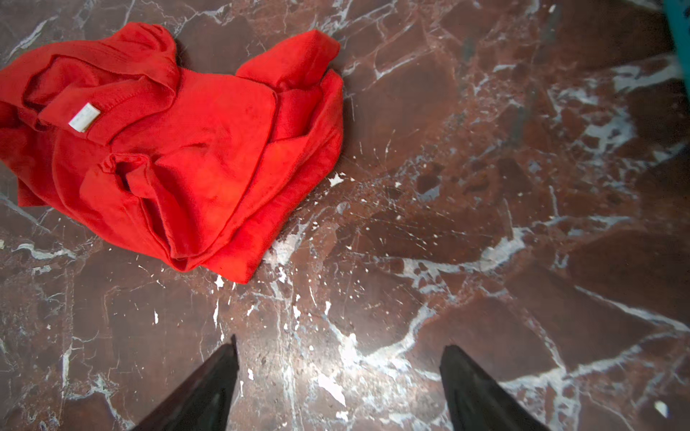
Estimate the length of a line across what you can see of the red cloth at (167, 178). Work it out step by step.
Actual span ≈ 22.3 cm
Edges: (164, 260), (173, 40)
Span in the image = √((173 − 164)² + (260 − 40)²) = 220 px
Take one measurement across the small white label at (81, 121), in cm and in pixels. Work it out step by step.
Actual span ≈ 2.6 cm
Edges: (74, 129), (94, 107)
Span in the image = √((94 − 74)² + (129 − 107)²) = 30 px
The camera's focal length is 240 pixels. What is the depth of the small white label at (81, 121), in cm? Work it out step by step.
Distance = focal length × actual span / span in the image = 240 × 2.6 / 30 = 20.8 cm
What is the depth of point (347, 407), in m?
0.19
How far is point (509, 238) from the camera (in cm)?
17.0
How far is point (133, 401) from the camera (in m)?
0.24
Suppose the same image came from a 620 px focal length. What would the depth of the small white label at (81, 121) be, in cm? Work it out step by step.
Distance = focal length × actual span / span in the image = 620 × 2.6 / 30 = 53.7 cm
